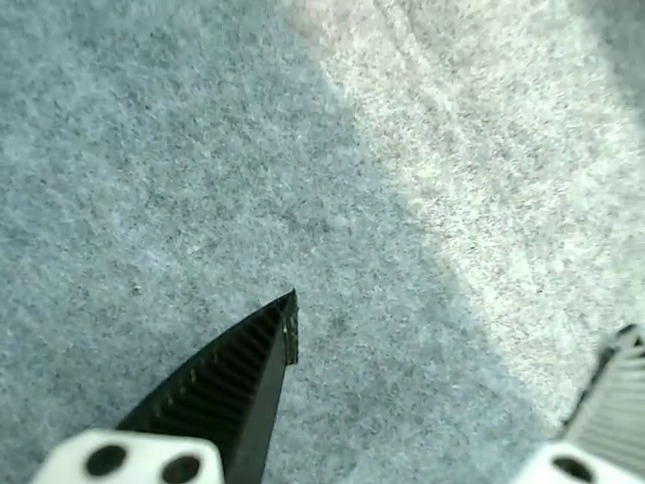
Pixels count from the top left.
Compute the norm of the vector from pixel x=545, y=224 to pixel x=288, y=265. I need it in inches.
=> 3.5
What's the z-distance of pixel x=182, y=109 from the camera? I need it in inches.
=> 5.3
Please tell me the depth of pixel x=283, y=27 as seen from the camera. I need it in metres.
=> 0.131
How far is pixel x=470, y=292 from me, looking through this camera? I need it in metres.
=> 0.160
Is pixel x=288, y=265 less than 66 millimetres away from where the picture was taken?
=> no
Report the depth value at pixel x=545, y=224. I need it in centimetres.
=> 15.5
